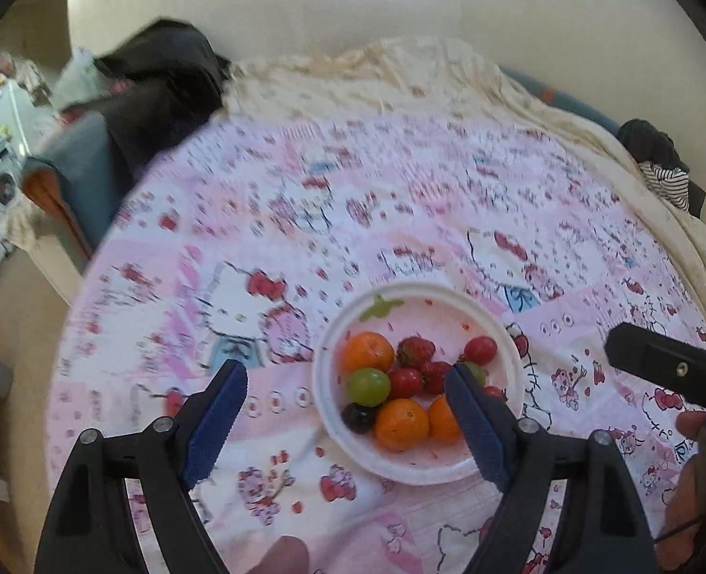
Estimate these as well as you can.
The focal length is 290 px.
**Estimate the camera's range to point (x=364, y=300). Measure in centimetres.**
approx. 28.5 centimetres

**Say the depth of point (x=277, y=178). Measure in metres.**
approx. 0.435 metres

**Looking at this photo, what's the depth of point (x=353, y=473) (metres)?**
approx. 0.190 metres

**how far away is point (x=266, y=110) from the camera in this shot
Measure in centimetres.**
approx. 71.6 centimetres

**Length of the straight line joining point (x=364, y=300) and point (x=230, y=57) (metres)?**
approx. 1.389 metres

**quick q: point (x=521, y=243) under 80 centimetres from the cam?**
yes

